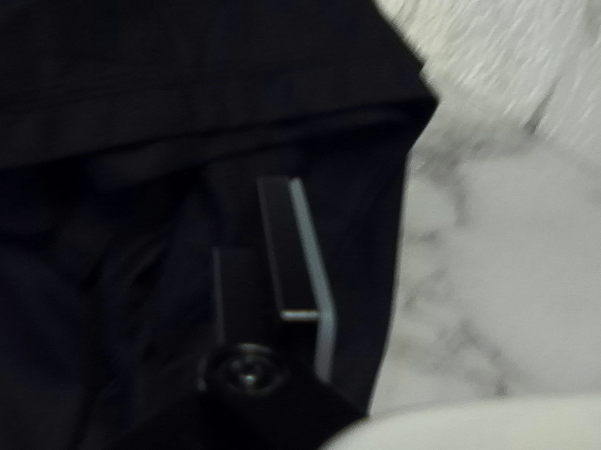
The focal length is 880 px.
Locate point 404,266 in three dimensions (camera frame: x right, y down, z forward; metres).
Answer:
(0.047, 0.019, 0.420)

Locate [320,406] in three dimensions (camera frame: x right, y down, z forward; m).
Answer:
(0.002, 0.020, 0.101)

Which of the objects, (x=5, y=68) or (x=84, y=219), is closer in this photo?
(x=5, y=68)

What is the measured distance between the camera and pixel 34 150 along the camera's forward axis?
28.3 cm

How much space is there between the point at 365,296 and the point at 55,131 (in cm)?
16.6

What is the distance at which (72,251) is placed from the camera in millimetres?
336

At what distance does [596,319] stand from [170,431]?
40.0cm

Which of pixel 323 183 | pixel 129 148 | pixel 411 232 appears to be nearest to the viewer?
pixel 129 148

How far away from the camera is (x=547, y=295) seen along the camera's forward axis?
45.5cm

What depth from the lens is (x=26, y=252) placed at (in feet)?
1.093

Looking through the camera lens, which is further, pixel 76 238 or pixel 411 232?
pixel 411 232

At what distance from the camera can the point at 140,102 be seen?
30.7cm

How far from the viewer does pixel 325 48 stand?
0.343 m

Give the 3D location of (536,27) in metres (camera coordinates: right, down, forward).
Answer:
(0.108, -0.093, 0.430)

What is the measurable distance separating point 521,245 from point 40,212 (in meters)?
0.235

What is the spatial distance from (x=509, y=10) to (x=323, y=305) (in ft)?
1.115

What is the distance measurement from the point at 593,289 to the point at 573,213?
41 millimetres

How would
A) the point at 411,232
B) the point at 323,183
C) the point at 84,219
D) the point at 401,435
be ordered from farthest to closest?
the point at 411,232
the point at 323,183
the point at 84,219
the point at 401,435

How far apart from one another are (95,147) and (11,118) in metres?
0.030

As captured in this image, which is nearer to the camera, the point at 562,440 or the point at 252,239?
the point at 562,440

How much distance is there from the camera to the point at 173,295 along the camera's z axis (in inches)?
13.60

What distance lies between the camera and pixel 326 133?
0.354 meters

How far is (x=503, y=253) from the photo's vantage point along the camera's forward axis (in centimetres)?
44.1
